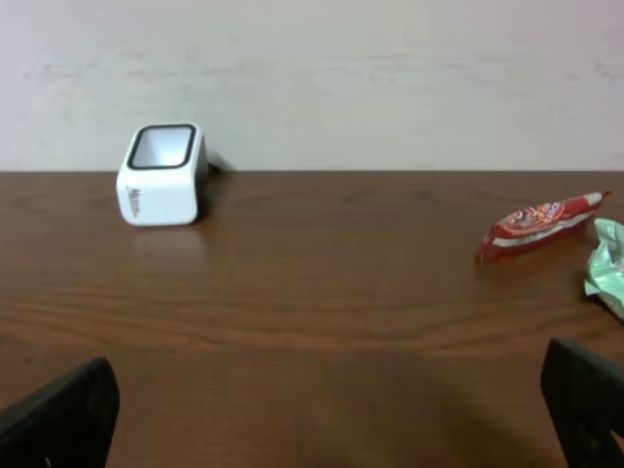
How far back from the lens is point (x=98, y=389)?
8.5 centimetres
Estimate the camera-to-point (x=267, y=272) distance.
40.9 centimetres
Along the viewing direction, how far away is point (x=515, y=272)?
39.6 centimetres
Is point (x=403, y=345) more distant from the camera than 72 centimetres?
no
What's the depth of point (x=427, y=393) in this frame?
28.5 centimetres
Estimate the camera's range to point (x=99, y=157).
63.2 centimetres
